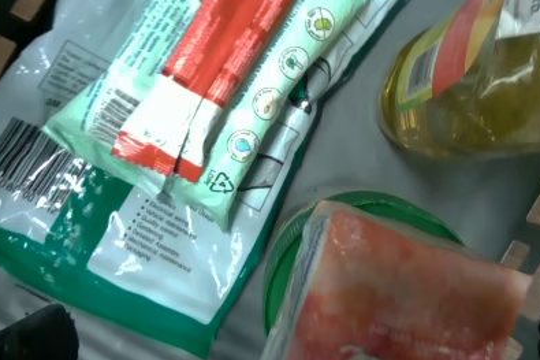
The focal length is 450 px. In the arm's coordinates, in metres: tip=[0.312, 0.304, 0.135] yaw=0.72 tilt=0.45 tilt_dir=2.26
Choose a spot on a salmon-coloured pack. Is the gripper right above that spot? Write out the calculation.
Salmon-coloured pack: pixel (399, 308)
Spot straight below the gripper: (304, 317)
Error right in the image ≈ 0.023 m
Error up in the image ≈ 0.001 m
Image right, in the arm's axes = (cos(yaw), sin(yaw)) = (cos(0.72), sin(0.72)) = (0.752, 0.659)
Image up, in the arm's axes = (-sin(yaw), cos(yaw)) = (-0.659, 0.752)
Move = error right × image right + error up × image up = 0.023 × (0.752, 0.659) + 0.001 × (-0.659, 0.752) = (0.017, 0.016) m
Goal = tip + move = (0.312, 0.304) + (0.017, 0.016) = (0.329, 0.320) m
Distance to move = √(0.017² + 0.016²) = 0.023 m
Lined up (within 0.02 m)? 0.023 ≥ 0.02, so no
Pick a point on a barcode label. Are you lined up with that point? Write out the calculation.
Barcode label: pixel (26, 164)
Spot straight below the gripper: (304, 317)
Error right in the image ≈ -0.113 m
Error up in the image ≈ 0.034 m
Image right, in the arm's axes = (cos(yaw), sin(yaw)) = (cos(0.72), sin(0.72)) = (0.752, 0.659)
Image up, in the arm's axes = (-sin(yaw), cos(yaw)) = (-0.659, 0.752)
Move = error right × image right + error up × image up = -0.113 × (0.752, 0.659) + 0.034 × (-0.659, 0.752) = (-0.107, -0.049) m
Goal = tip + move = (0.312, 0.304) + (-0.107, -0.049) = (0.205, 0.255) m
Distance to move = √((-0.107)² + (-0.049)²) = 0.118 m
Lined up (within 0.02 m)? 0.118 ≥ 0.02, so no
